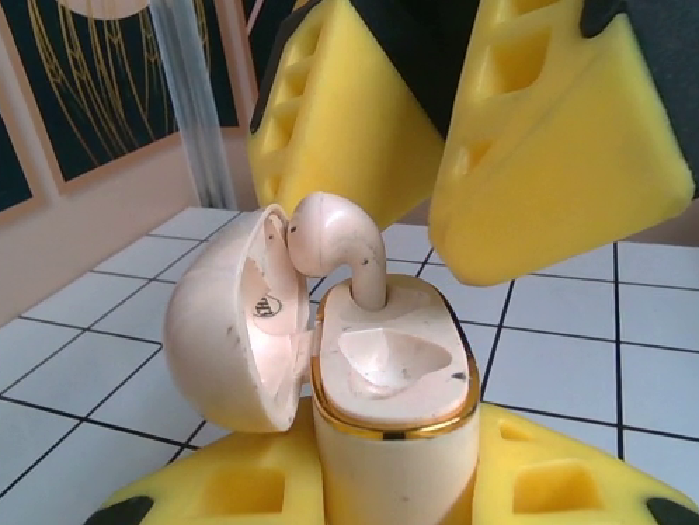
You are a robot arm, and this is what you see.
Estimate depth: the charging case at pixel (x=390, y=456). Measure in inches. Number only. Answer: 2.6
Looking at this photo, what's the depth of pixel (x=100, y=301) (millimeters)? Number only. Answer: 628
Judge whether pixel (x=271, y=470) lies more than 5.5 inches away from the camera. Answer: No.
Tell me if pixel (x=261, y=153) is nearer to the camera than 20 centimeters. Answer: Yes.
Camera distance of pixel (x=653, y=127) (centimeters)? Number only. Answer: 7.1
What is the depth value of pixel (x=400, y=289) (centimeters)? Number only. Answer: 9.8
